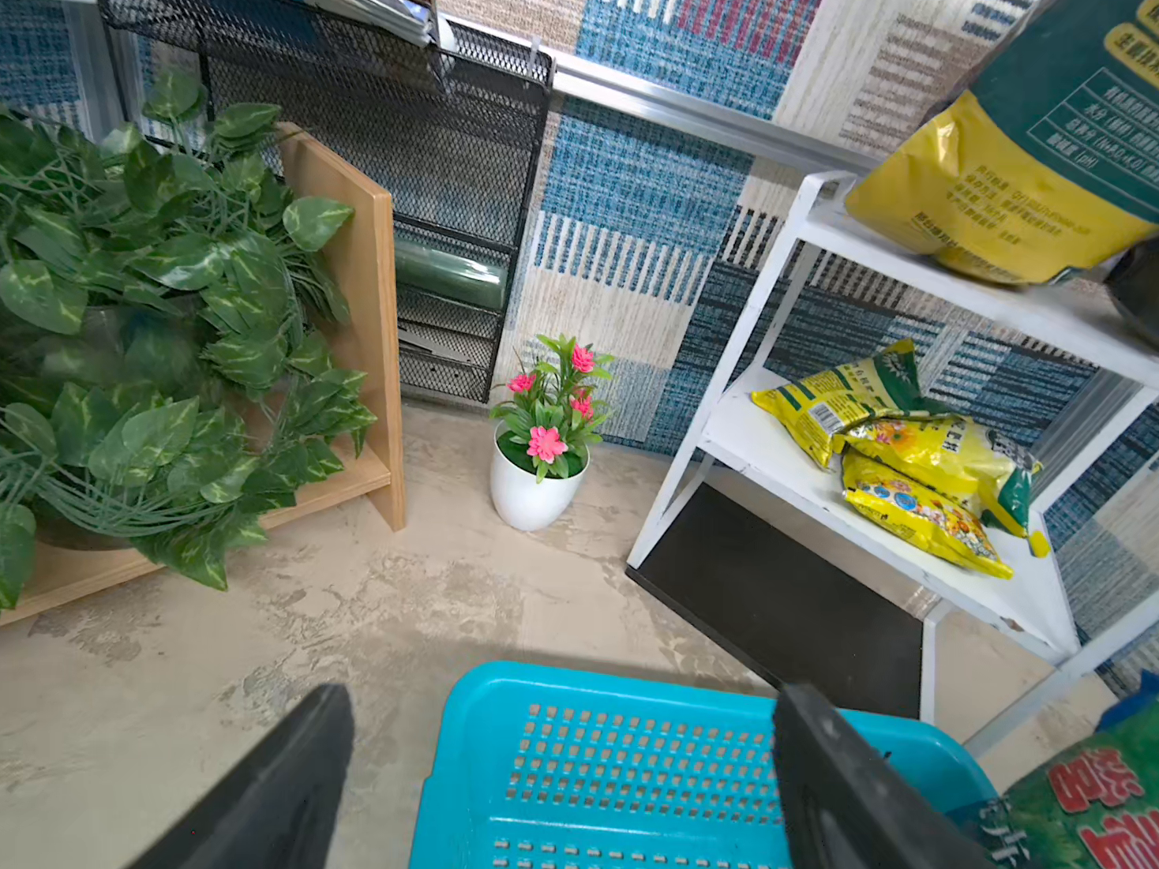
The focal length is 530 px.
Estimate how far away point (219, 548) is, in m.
0.363
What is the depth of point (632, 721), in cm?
31.9
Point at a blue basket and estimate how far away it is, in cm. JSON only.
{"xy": [601, 784], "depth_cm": 33.5}
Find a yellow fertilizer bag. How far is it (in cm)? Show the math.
Location: (901, 504)
Opposite edges: (913, 544), (939, 493)
Span in the image = sqrt((939 - 913)^2 + (544 - 493)^2) = 57 px
Real span ≈ 4.2 cm
Distance = focal length * real span / span in the image = 530 * 4.2 / 57 = 39.1 cm
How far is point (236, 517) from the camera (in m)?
0.366
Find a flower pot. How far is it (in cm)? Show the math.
Location: (526, 500)
Opposite edges: (491, 477), (571, 499)
Span in the image = sqrt((571 - 491)^2 + (499 - 477)^2) = 83 px
Real span ≈ 8.3 cm
Distance = focal length * real span / span in the image = 530 * 8.3 / 83 = 53.0 cm
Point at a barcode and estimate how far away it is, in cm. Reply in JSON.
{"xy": [827, 418], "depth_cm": 44.7}
